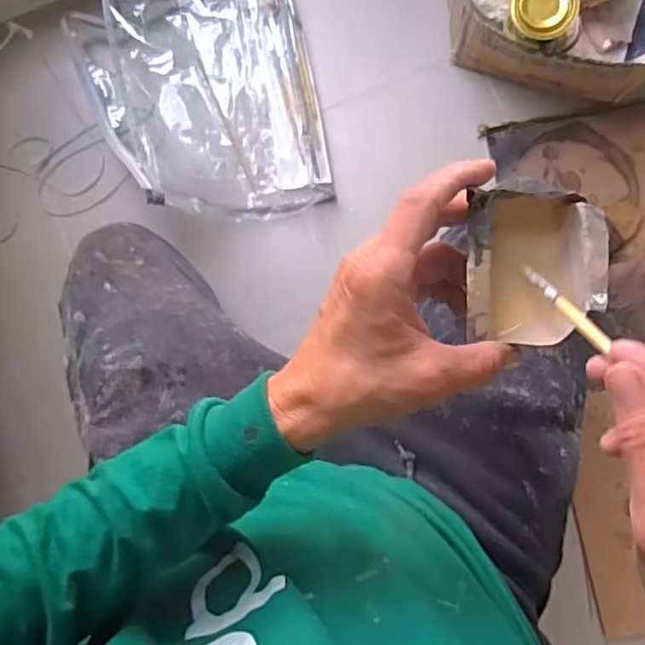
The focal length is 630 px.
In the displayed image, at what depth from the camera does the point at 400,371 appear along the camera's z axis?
0.293 m

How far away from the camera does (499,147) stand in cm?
80.9

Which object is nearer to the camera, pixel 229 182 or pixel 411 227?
pixel 411 227

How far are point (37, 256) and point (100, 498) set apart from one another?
23.43 inches

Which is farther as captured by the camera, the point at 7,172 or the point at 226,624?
the point at 7,172

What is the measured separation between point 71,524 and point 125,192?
587 millimetres

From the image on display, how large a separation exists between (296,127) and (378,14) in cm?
23.0

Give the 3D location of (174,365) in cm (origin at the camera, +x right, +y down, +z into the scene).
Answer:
(-13.2, 3.8, 57.2)

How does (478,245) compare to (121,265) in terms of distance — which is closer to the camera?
(478,245)

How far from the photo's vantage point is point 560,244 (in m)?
0.341

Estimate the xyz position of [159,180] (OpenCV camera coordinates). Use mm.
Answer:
(-196, -173, 757)

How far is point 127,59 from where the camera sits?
2.633ft

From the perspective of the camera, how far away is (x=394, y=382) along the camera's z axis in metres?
0.295

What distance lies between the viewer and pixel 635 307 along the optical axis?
0.796 m

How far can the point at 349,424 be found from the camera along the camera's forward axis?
1.010 ft

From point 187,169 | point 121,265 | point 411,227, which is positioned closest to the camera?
point 411,227

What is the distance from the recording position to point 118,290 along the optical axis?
2.133 ft

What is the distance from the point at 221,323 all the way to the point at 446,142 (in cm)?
40.7

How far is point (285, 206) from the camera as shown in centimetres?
82.2

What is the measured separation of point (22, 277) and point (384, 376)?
2.239 ft

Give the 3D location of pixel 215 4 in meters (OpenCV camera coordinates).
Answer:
(-0.143, -0.427, 0.825)

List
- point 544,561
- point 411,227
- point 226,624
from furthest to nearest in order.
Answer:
point 544,561, point 226,624, point 411,227

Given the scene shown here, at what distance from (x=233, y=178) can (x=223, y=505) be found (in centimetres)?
57.5
